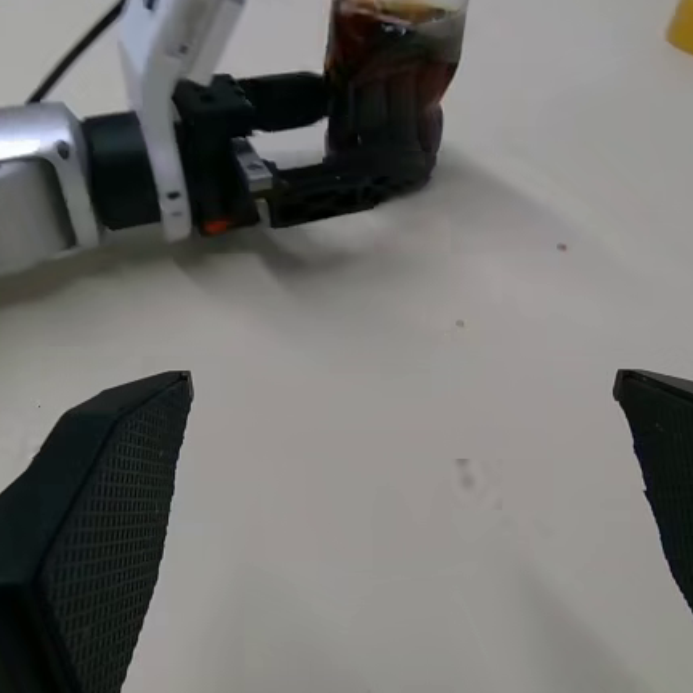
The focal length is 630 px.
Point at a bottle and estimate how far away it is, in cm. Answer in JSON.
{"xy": [400, 5], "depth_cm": 27.1}
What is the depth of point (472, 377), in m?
0.254
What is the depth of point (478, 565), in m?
0.201
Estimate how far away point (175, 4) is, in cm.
20.5
